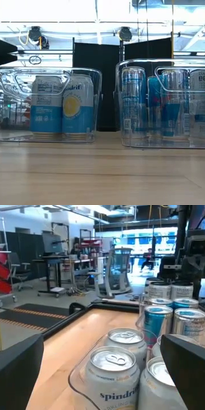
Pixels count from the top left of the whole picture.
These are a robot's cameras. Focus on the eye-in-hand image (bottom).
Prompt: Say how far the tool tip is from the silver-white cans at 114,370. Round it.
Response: The straight-line distance between the gripper tips and the silver-white cans at 114,370 is 10 centimeters.

